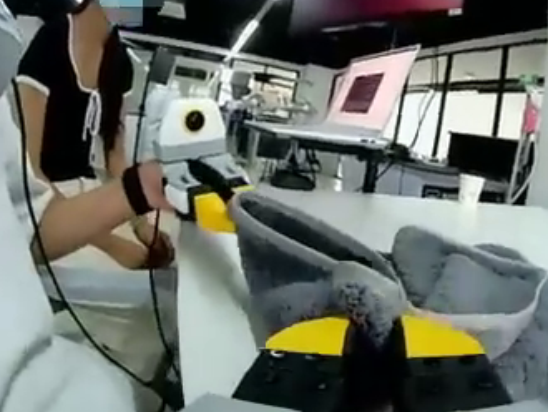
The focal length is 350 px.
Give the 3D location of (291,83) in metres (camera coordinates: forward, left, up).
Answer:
(5.954, -0.259, 2.144)

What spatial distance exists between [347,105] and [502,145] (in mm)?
2852

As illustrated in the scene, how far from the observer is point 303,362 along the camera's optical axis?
0.083m

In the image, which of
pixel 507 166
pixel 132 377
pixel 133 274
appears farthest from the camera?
pixel 507 166

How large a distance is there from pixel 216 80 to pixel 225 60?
0.476m

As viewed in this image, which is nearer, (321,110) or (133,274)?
(133,274)

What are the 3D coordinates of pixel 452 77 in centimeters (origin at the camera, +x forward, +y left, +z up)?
(408.5, -238.7, 174.7)

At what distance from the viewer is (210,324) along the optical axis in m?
0.213

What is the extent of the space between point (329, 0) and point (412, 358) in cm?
99.1

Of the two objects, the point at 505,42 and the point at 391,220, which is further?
the point at 505,42

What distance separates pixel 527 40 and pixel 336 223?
4021 millimetres

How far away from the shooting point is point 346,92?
0.970m

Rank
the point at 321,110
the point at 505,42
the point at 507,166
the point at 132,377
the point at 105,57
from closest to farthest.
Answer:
1. the point at 132,377
2. the point at 105,57
3. the point at 507,166
4. the point at 505,42
5. the point at 321,110

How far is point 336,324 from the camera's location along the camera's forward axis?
0.347 ft

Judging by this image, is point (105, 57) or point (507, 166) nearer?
point (105, 57)

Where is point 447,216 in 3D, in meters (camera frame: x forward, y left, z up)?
(0.672, -0.360, -0.030)

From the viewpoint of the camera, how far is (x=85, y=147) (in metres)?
0.735

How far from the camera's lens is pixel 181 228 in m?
0.389

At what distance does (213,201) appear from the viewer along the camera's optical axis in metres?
0.296

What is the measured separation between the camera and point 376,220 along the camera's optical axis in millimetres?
565

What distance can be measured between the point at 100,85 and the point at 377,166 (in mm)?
755

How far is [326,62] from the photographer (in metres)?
5.878

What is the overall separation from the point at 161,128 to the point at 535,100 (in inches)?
116.13
